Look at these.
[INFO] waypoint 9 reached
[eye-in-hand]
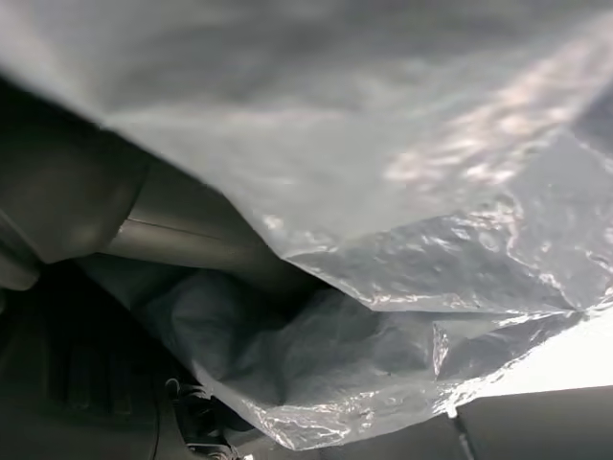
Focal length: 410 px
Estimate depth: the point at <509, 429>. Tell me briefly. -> Maybe 2.13 metres.
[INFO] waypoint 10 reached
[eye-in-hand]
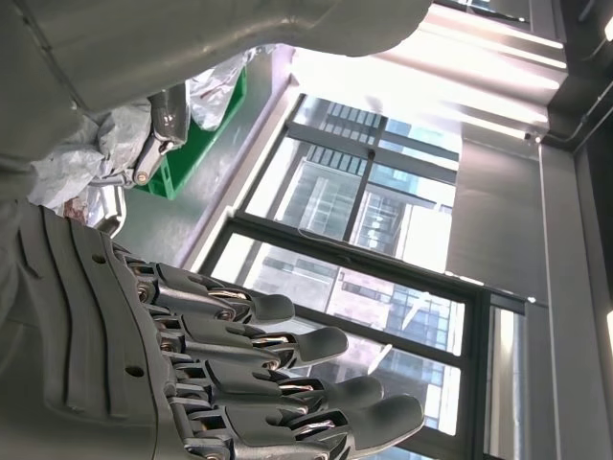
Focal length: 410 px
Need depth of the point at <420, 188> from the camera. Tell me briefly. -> It's about 3.61 metres away.
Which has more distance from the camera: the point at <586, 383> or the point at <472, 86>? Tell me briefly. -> My answer is the point at <472, 86>.
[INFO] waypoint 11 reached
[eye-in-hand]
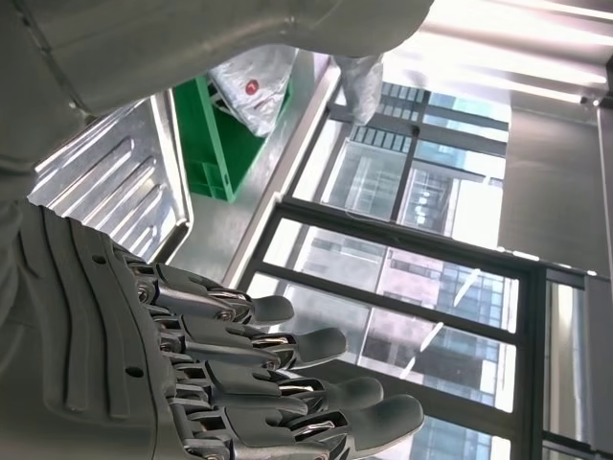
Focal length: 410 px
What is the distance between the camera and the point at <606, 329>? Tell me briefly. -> The point at <606, 329> sits about 2.49 metres away.
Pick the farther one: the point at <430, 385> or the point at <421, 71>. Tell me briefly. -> Probably the point at <421, 71>.
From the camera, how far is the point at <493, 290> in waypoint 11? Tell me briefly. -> The depth is 2.82 metres.
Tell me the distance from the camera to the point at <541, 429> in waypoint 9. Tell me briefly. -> Approximately 2.05 metres.
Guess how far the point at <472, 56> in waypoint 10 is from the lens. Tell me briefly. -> About 3.34 metres.
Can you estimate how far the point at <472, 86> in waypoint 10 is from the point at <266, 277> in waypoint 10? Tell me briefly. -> Estimated: 2.37 metres.
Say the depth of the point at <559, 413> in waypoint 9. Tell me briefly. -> It's about 2.02 metres away.
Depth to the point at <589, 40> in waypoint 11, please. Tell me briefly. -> It's 3.06 metres away.
